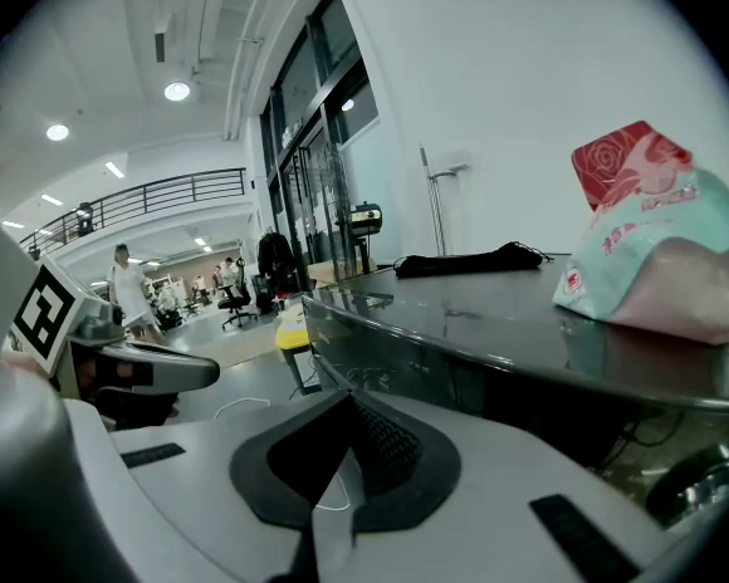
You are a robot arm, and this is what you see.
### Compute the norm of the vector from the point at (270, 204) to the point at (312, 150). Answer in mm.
2155

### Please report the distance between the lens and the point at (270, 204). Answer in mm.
3737

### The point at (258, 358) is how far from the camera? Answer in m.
1.727

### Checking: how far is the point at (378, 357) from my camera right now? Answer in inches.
6.1

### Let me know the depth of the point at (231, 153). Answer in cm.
373.4

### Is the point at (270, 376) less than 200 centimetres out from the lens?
Yes.

